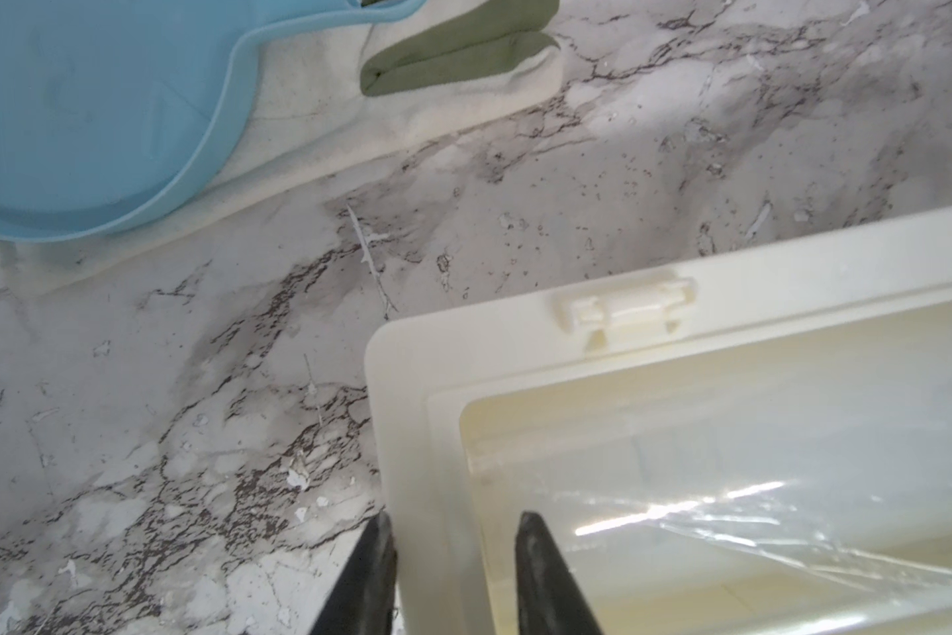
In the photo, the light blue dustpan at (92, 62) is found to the left of the gripper.
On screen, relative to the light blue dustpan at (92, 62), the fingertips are lower.
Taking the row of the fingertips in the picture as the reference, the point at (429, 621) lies below it.
